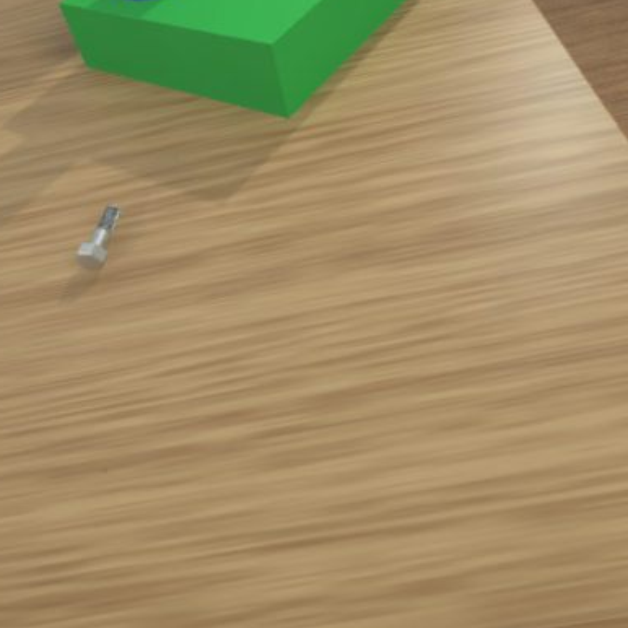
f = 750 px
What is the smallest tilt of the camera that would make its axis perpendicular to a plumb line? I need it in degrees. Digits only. 49
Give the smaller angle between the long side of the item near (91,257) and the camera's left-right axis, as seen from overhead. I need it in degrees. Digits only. 82
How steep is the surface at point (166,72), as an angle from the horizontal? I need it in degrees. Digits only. 90
